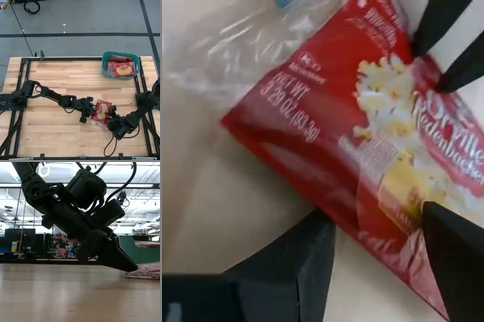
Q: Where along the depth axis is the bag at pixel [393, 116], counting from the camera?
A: 103 mm
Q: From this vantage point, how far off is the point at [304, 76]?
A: 86 mm
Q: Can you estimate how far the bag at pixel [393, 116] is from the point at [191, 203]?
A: 70 mm
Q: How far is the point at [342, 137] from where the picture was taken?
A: 88 mm
